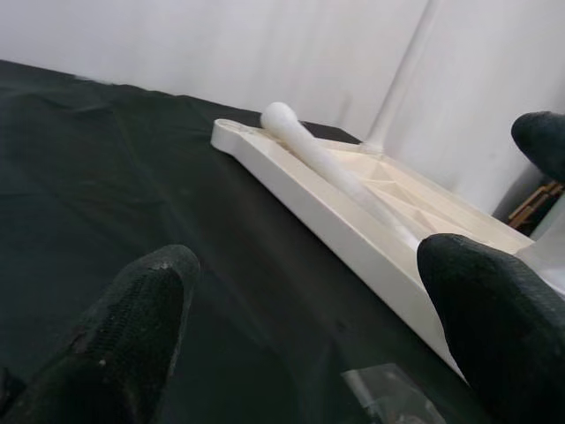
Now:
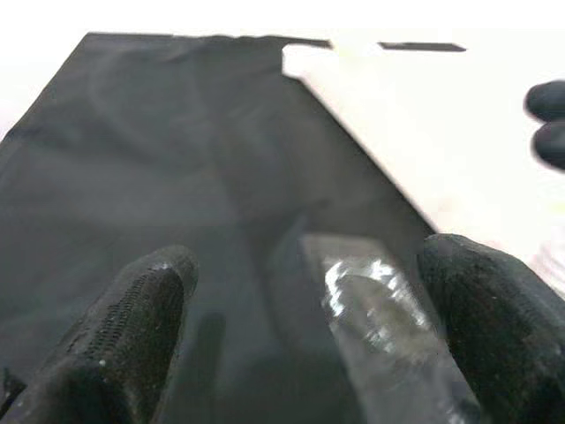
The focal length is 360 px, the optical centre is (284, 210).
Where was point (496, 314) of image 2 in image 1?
on the gripper
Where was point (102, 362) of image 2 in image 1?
on the gripper
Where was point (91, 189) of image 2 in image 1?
[16, 278]
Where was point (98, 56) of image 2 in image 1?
out of view
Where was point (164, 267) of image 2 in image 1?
on the gripper
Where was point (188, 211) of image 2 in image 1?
hidden
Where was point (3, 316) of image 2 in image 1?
out of view
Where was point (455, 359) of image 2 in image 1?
on the gripper
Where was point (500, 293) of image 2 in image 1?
on the gripper
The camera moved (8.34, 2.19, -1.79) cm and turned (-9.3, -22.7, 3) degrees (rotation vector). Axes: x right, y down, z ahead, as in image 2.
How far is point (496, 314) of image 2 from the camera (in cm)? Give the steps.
Match in image 1: it moves with the camera, so can't triangulate
Estimated depth ≈ 6.8 cm
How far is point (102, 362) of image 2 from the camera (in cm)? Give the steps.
Match in image 1: it moves with the camera, so can't triangulate
Estimated depth ≈ 5.9 cm
